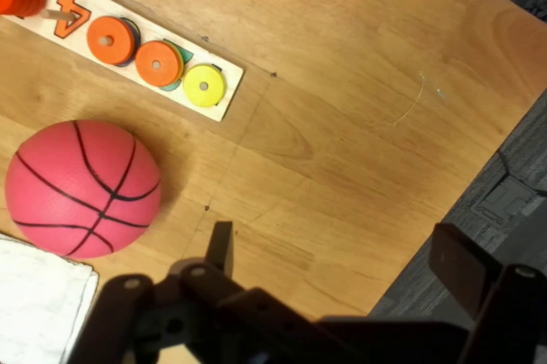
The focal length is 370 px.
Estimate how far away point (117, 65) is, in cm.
32.1
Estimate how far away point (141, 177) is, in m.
0.296
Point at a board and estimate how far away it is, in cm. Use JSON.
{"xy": [65, 32], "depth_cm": 31.6}
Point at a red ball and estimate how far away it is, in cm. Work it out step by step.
Pixel: (82, 178)
Endpoints: (82, 120), (82, 258)
Size in the image = 258 - 120 = 138 px
Physical size ≈ 10.8 cm
Distance = focal length * physical size / size in the image = 370 * 10.8 / 138 = 29.0 cm
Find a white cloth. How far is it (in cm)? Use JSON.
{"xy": [15, 292], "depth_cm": 43.1}
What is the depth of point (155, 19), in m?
0.322
